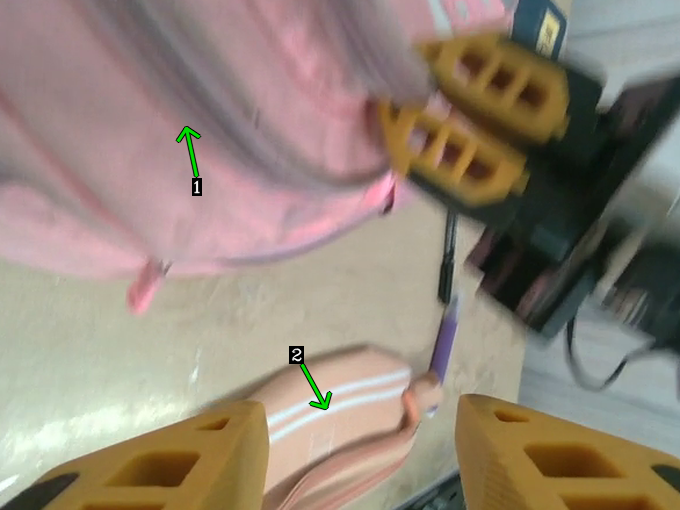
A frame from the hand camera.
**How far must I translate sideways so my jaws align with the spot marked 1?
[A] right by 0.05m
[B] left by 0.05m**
B

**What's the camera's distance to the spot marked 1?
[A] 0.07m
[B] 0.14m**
B

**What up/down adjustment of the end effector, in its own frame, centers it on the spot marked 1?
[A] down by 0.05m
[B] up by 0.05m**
B

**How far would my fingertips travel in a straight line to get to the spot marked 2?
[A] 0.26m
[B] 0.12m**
A

